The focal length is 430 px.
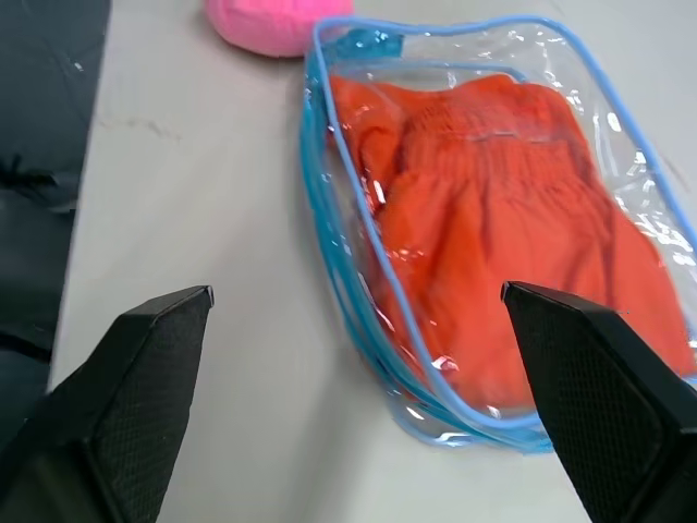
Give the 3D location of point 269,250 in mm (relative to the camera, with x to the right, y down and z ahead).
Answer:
(-36, -6, 210)

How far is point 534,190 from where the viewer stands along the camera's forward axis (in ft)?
0.723

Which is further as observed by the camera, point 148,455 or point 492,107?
point 492,107

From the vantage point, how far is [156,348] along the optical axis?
0.070 metres

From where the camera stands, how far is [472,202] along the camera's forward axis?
20.3 cm

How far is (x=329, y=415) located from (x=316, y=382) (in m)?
0.015

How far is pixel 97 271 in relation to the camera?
0.193 metres

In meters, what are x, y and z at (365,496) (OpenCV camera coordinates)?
(0.009, 0.094, 0.172)

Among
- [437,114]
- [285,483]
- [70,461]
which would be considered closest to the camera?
[70,461]

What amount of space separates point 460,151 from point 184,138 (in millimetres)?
152

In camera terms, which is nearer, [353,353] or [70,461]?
[70,461]

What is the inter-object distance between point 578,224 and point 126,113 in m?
0.254

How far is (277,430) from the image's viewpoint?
17.6cm

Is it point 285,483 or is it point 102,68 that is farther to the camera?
point 102,68

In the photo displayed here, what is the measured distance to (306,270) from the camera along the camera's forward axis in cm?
20.6

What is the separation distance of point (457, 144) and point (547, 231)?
0.207 feet

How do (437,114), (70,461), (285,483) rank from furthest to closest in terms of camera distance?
(437,114) > (285,483) > (70,461)

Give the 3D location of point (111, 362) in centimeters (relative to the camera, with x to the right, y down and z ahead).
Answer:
(-3.4, 1.5, 6.2)

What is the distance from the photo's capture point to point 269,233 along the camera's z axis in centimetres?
21.4

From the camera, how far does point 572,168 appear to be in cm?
23.5

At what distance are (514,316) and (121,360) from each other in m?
0.079

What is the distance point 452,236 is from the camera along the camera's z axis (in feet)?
0.632

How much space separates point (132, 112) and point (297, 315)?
15.7cm
